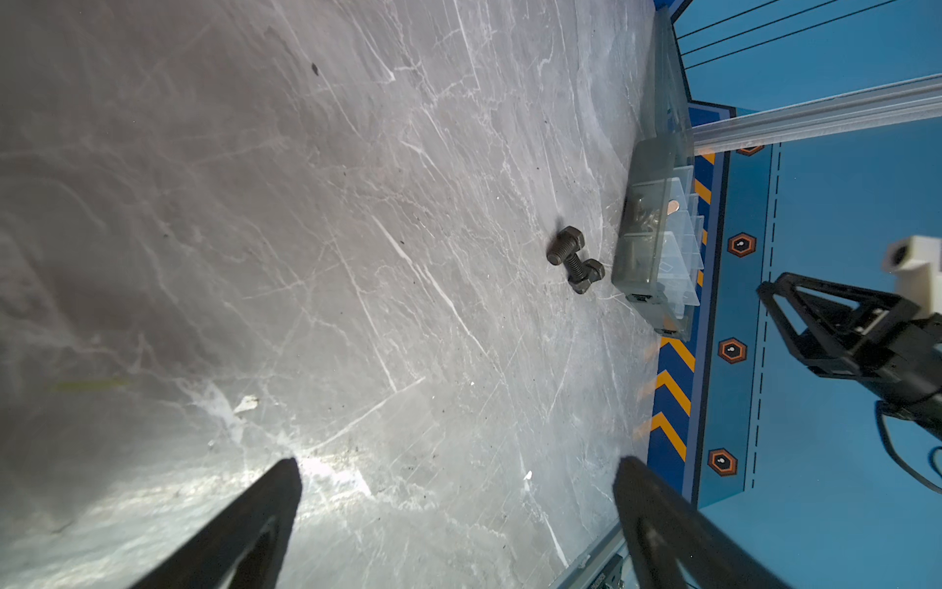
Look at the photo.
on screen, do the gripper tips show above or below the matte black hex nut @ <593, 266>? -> Below.
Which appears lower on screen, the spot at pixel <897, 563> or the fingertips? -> The spot at pixel <897, 563>.
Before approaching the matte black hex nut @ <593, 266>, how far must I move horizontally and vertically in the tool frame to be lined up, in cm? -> 13.9 cm to the right and 4.1 cm down.
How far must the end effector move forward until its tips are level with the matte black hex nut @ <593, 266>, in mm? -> 241 mm.
